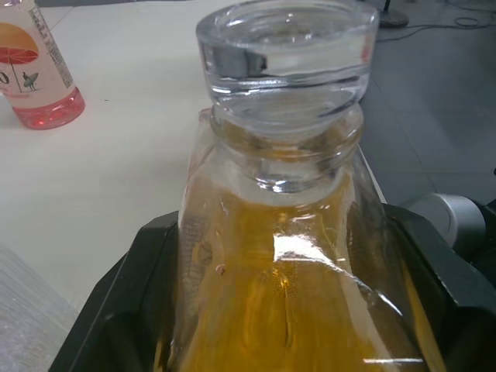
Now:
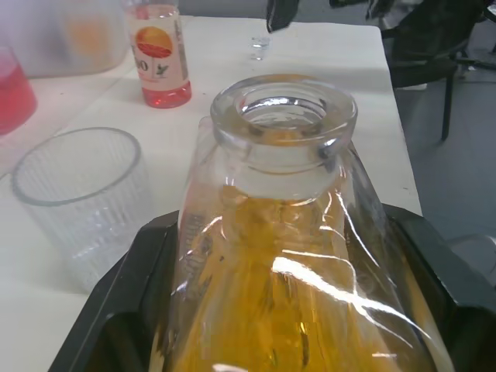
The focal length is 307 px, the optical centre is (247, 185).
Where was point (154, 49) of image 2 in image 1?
[10, 54]
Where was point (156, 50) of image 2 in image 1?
[14, 54]
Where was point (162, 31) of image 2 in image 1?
[14, 27]
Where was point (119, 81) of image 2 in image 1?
out of view
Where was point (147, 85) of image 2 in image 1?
[18, 103]
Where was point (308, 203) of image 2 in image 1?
moved
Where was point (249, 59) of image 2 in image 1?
[149, 49]
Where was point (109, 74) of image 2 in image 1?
out of view
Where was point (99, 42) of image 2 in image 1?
out of view
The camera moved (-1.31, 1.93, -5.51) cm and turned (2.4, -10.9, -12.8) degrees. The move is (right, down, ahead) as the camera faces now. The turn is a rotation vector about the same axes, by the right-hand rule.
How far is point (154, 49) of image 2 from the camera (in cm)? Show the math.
Match in image 1: (10, 54)
Lens distortion: small
Corrected for the turn = (10, 54) rotated by (-2.4, 10.9, 12.8) degrees = (123, 45)
Shift in x = 123 − 154 = -31 px
Pixels from centre = 123 − 247 = -124 px
Depth = (focal length × move right − pixels from centre × move ahead) ÷ shift = (307 × (-1.31) − (-124) × (-5.51)) ÷ (-31) = (-402.17 − 683.24) ÷ (-31) = -1085.41 ÷ (-31) = 35.0 cm
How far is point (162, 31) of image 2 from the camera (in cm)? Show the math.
Match in image 1: (14, 27)
Lens distortion: small
Corrected for the turn = (14, 27) rotated by (-2.4, 10.9, 12.8) degrees = (131, 22)
Shift in x = 131 − 162 = -31 px
Pixels from centre = 131 − 247 = -116 px
Depth = (focal length × move right − pixels from centre × move ahead) ÷ shift = (307 × (-1.31) − (-116) × (-5.51)) ÷ (-31) = (-402.17 − 639.16) ÷ (-31) = -1041.33 ÷ (-31) = 33.6 cm
